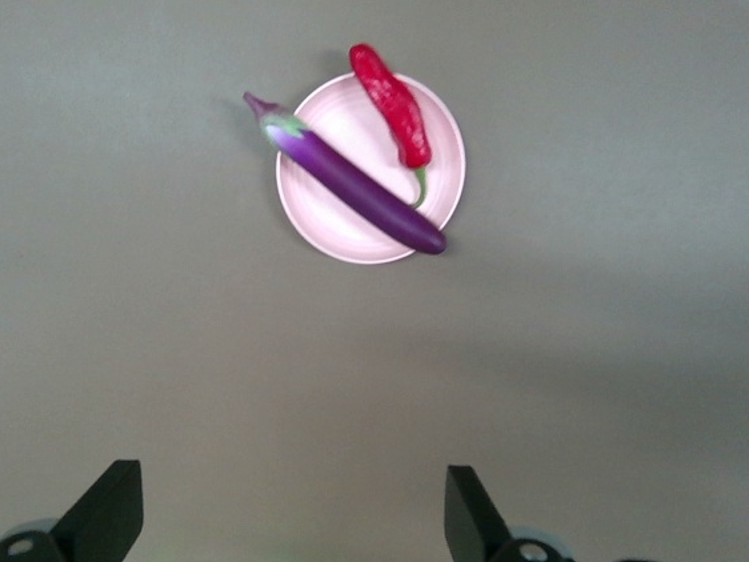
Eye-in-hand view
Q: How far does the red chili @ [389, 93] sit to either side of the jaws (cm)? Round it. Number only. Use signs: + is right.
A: +7
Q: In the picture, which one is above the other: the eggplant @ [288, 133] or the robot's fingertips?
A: The eggplant @ [288, 133].
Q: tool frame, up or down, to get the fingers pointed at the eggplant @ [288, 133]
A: up
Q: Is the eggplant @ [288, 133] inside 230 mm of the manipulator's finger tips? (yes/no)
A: No.
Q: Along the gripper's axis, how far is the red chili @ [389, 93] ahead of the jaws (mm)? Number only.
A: 354
